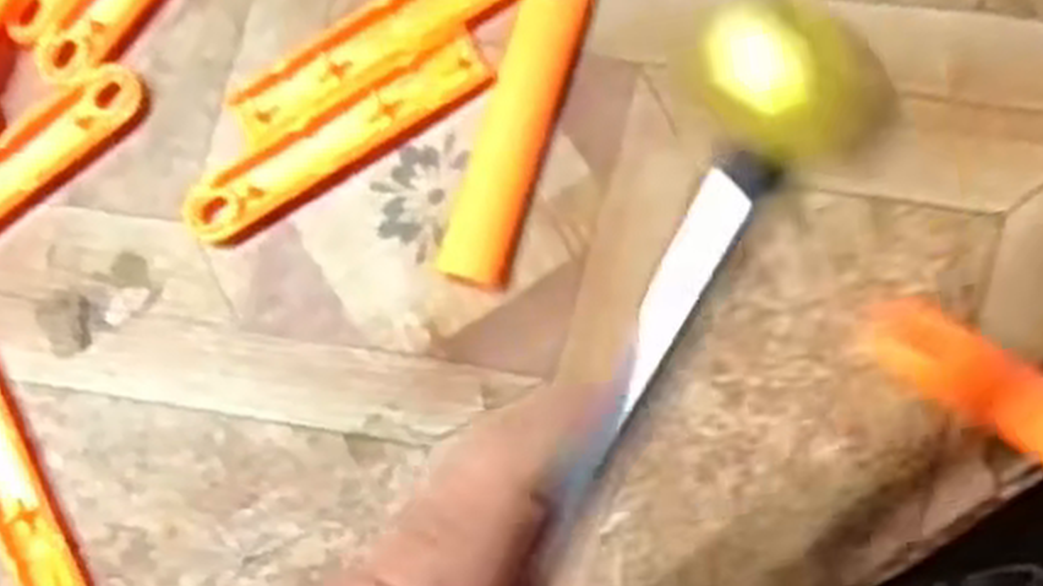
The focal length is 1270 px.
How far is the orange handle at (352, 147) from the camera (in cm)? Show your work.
Edge pixels: (191, 229), (483, 56)
Real size ≈ 7.7 cm
Size in the image = √((483 − 191)² + (229 − 56)²) = 339 px
Distance = focal length × real size ÷ size in the image = 1270 × 7.7 ÷ 339 = 28.8 cm
